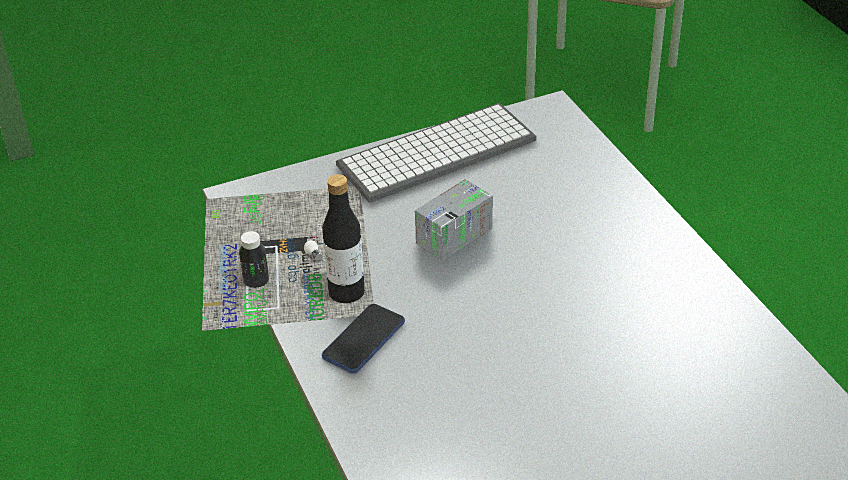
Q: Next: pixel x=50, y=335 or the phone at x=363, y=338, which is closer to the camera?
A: The phone at x=363, y=338 is closest.
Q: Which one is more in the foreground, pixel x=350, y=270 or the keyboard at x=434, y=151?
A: Pixel x=350, y=270, I think.
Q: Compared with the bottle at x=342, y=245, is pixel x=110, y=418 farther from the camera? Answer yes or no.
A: yes
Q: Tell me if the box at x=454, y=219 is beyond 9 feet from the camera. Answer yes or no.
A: no
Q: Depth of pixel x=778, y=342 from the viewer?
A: Its depth is about 6.6 feet.
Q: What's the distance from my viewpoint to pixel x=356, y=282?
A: Roughly 6.8 feet.
